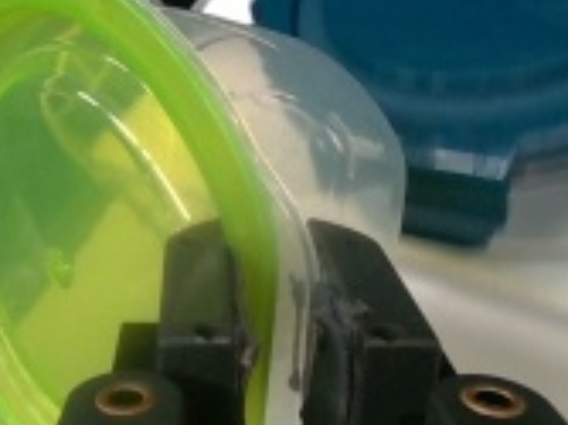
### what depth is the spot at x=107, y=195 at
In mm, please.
130

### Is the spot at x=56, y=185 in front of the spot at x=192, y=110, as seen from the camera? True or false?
false

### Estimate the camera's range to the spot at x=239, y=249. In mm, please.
102

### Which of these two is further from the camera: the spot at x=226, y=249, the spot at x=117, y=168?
spot at x=117, y=168

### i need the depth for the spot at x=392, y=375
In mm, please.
76

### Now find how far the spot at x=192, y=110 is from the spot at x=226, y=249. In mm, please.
20

